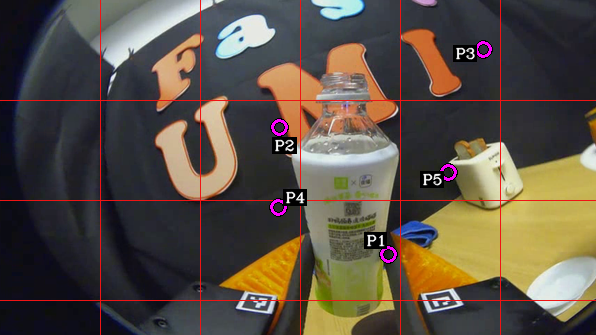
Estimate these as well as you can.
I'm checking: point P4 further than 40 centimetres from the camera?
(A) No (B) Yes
(B) Yes

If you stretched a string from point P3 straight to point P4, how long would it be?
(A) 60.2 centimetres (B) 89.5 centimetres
(B) 89.5 centimetres

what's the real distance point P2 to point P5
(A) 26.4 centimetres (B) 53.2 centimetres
(B) 53.2 centimetres

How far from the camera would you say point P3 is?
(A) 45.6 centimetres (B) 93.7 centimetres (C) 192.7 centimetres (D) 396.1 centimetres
(A) 45.6 centimetres

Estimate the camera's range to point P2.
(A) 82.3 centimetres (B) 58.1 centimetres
(B) 58.1 centimetres

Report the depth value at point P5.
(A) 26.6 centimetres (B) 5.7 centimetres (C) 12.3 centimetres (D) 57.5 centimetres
(D) 57.5 centimetres

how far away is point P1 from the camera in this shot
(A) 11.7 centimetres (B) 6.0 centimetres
(A) 11.7 centimetres

